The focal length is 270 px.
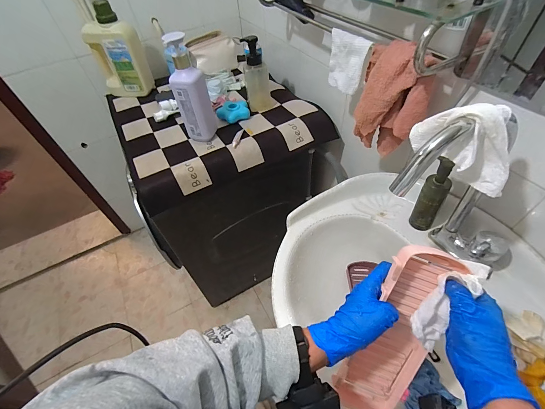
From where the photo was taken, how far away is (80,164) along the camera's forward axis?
1.181 m

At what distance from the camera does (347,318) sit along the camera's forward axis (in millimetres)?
322

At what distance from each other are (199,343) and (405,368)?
11.69 inches

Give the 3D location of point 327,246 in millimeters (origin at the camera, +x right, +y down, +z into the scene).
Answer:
(136, 104, 656)

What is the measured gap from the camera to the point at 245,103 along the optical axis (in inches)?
32.65

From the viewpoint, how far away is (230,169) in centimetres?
76.7

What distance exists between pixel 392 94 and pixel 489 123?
0.626ft

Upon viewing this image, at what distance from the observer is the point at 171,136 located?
790mm

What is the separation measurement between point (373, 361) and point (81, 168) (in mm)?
1361

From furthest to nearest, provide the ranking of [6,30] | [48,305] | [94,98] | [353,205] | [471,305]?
[48,305]
[94,98]
[6,30]
[353,205]
[471,305]

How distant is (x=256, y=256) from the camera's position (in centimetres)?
111.4

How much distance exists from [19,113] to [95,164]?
31.1 centimetres

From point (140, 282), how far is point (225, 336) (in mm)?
1284

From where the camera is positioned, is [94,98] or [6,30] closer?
[6,30]

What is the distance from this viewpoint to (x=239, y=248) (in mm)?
1014

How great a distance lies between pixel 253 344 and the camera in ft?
0.961

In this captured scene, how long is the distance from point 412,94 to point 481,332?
377 millimetres

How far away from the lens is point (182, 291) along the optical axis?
1.343 m

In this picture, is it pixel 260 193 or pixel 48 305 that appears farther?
pixel 48 305

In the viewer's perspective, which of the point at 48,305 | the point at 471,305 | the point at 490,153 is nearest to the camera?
the point at 471,305

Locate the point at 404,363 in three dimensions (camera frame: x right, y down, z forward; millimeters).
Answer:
(189, 228, 380)

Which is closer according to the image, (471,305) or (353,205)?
(471,305)

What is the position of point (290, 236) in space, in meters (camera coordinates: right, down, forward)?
(0.042, 0.078, 0.642)
